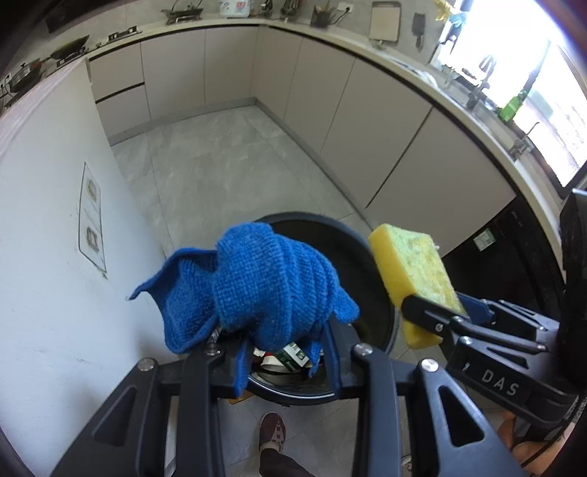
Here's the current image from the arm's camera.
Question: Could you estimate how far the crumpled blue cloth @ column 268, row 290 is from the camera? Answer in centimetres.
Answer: 7.7 centimetres

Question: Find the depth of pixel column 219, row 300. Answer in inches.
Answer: 2.9 inches

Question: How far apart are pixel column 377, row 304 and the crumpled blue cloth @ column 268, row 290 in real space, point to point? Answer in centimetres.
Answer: 26.1 centimetres

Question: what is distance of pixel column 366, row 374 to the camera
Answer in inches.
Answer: 2.5 inches

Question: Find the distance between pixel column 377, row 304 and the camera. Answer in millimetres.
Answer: 291 millimetres

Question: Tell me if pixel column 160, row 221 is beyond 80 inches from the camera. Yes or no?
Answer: no

